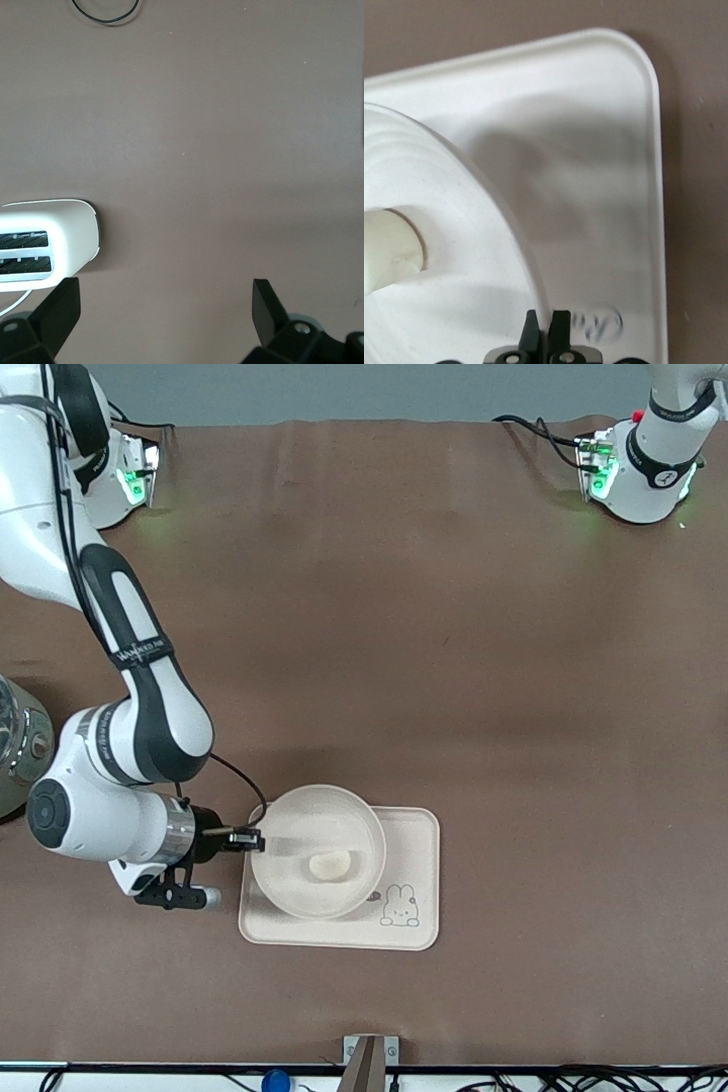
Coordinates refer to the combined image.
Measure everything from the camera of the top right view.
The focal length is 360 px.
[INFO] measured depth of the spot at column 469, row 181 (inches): 7
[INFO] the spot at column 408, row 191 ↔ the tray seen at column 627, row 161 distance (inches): 5
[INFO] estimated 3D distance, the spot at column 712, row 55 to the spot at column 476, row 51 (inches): 6
